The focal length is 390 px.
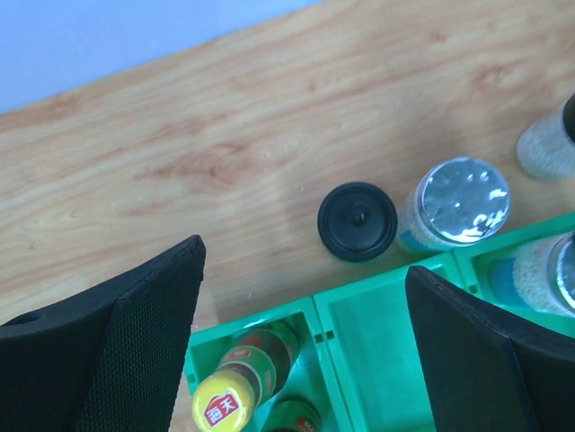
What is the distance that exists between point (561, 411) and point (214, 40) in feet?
1.561

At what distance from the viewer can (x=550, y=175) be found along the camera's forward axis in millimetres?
363

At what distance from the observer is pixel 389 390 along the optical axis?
14.64 inches

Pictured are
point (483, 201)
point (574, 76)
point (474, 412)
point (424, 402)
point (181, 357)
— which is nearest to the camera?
point (474, 412)

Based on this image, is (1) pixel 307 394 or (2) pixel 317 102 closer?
(1) pixel 307 394

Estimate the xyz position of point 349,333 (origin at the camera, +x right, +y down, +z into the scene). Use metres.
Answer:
(0.062, 0.117, 0.383)

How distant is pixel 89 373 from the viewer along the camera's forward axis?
0.070 m

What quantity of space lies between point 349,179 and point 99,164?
28.3 centimetres

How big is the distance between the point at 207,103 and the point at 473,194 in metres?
0.310

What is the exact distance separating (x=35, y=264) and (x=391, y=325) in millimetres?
393

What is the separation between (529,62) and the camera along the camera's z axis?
0.402 metres

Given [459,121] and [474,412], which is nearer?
[474,412]

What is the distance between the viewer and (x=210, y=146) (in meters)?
0.435

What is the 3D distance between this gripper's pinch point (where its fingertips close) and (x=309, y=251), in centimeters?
25.6

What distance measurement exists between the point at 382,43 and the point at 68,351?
444 mm

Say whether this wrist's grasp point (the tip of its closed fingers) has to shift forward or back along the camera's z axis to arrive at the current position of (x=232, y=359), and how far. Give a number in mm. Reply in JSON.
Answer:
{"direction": "forward", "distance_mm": 98}

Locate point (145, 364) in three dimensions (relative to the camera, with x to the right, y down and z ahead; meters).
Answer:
(-0.035, 0.036, 0.096)

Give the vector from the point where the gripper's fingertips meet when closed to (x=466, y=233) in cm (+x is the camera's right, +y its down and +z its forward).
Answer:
(10.9, -0.9, 9.5)

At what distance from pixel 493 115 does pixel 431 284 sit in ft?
1.150

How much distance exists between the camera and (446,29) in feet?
1.377

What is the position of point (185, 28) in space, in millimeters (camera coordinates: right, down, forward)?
(-111, -204, 428)

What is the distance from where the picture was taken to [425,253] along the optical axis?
34.4 centimetres

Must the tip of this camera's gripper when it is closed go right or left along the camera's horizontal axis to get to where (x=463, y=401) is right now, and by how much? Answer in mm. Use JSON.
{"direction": "right", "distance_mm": 39}

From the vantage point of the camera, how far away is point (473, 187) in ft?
0.811

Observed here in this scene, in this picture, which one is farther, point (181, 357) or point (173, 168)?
point (173, 168)

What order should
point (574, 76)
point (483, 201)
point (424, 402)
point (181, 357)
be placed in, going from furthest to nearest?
point (574, 76) → point (424, 402) → point (483, 201) → point (181, 357)

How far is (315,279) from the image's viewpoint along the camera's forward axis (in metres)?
0.399
